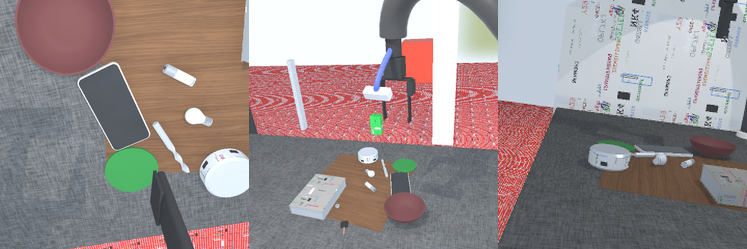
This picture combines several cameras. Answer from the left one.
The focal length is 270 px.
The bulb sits thirty-four centimetres from the gripper's fingertips.
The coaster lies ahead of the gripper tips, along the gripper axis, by thirty centimetres.
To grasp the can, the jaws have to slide right.
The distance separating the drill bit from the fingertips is thirty-six centimetres.
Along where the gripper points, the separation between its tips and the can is twenty-seven centimetres.
